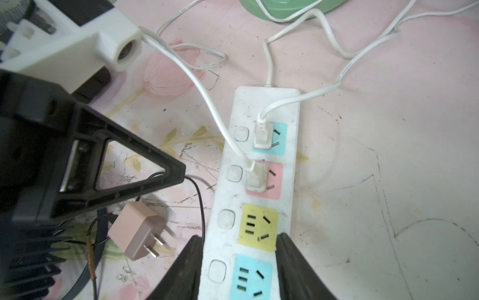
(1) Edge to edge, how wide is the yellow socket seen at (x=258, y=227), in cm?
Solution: About 3.4 cm, judging by the image.
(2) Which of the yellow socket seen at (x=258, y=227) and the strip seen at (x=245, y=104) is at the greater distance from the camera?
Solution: The strip, it's more distant.
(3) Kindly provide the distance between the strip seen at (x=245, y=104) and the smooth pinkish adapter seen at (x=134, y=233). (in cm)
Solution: 18.3 cm
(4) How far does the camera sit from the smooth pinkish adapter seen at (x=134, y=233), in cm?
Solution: Looks like 18.1 cm.
